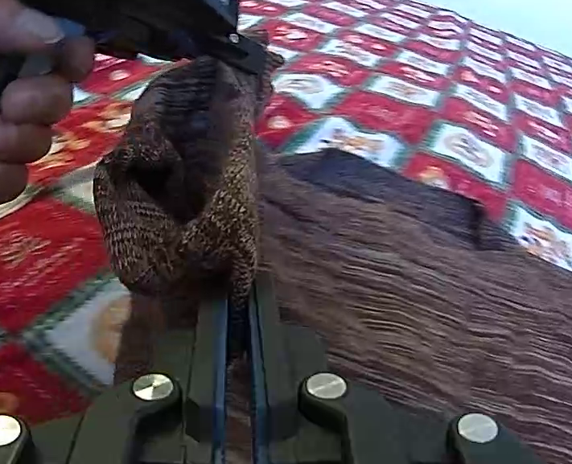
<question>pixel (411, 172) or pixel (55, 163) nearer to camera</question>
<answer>Pixel (55, 163).</answer>
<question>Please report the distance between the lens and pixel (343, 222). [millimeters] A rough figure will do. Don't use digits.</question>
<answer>Three hundred four millimetres.</answer>
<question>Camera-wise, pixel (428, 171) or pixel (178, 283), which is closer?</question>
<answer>Pixel (178, 283).</answer>
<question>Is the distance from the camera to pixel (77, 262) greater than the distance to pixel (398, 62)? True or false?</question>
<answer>False.</answer>
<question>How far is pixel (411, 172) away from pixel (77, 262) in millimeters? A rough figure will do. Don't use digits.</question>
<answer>Two hundred seventy millimetres.</answer>
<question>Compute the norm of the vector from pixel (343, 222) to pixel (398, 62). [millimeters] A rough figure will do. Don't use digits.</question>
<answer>Four hundred fifty-nine millimetres.</answer>
